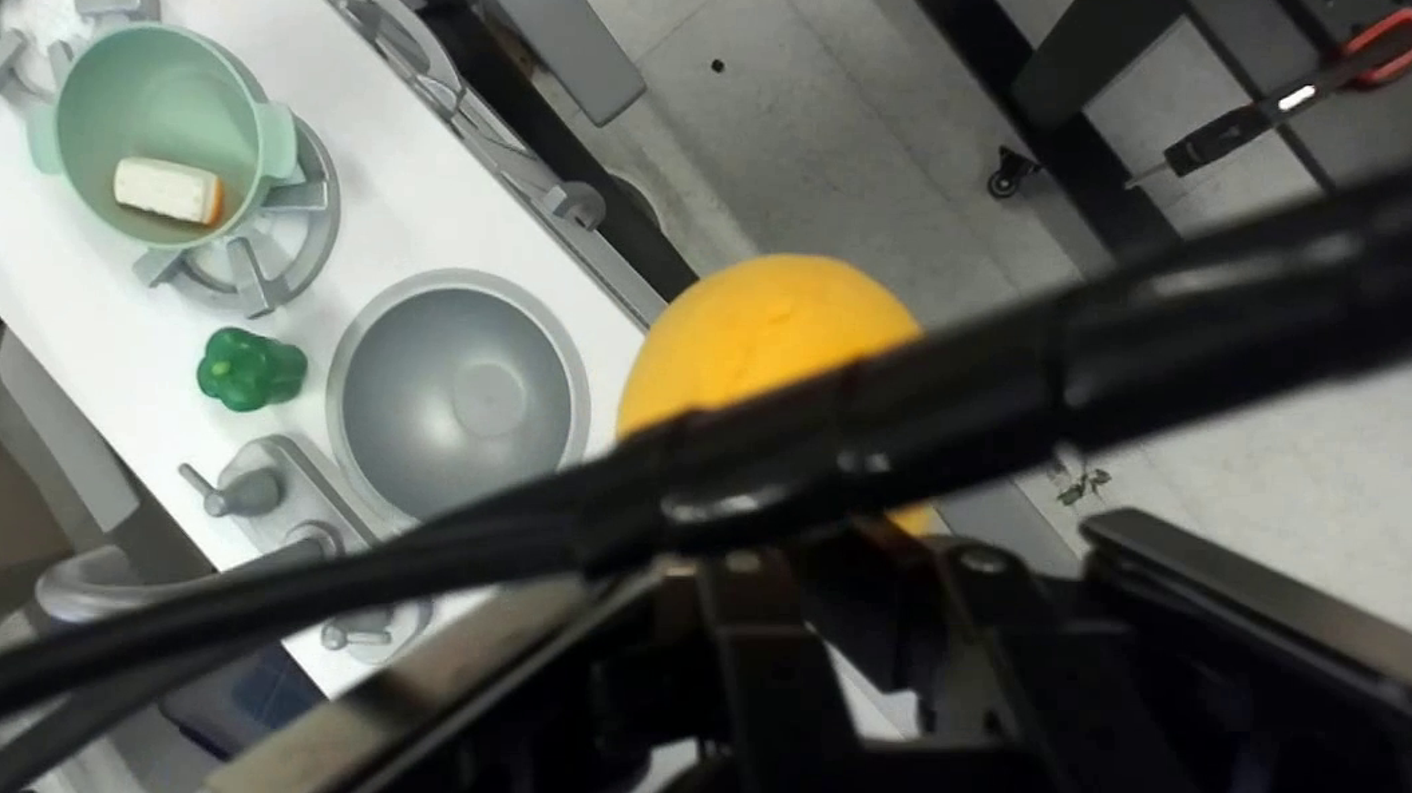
Considering only width, is the green toy pepper too wide to pass between fingers opened to 2.6 cm?
yes
Centring the green toy pepper horizontally in the frame: does it need to travel right or left?
right
On screen, must the light-green bowl at pixel (158,98) move down or up to reach the green toy pepper?
down
Does the light-green bowl at pixel (158,98) have to move left or right to be centred horizontally in the picture?
right
